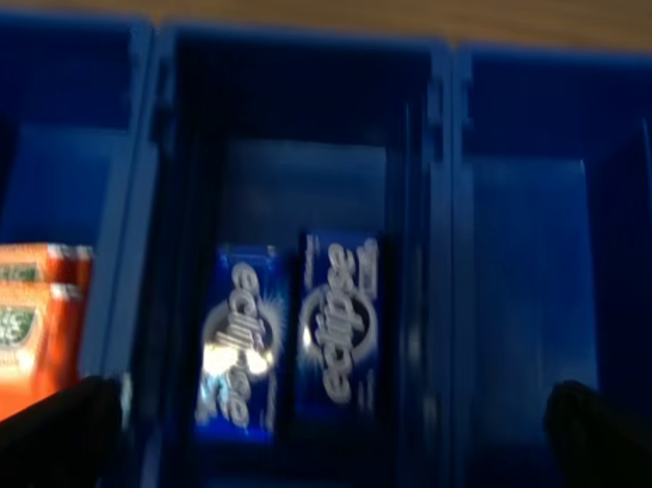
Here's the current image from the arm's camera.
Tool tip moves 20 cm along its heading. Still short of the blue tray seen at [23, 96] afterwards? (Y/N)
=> N
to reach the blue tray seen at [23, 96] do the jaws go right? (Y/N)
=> N
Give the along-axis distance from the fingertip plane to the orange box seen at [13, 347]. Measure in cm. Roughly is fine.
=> 5 cm
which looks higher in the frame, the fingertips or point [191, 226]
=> point [191, 226]
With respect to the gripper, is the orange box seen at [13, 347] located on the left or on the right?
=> left
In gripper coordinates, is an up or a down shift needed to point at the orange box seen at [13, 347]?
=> down
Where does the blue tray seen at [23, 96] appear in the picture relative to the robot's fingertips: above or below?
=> above
